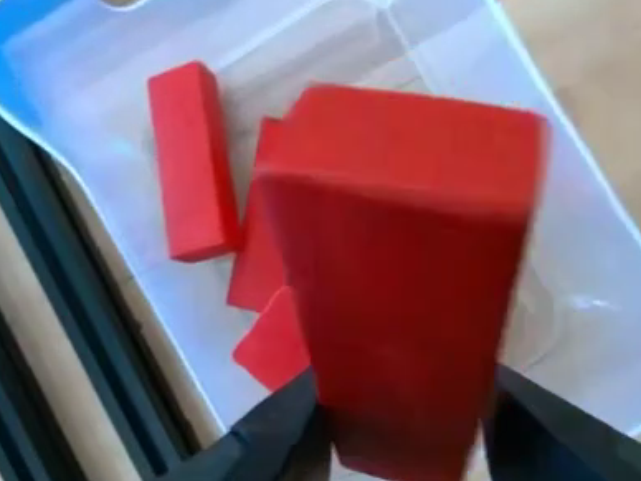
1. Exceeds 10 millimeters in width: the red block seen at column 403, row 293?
yep
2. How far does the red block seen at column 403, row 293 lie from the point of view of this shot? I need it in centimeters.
6.3
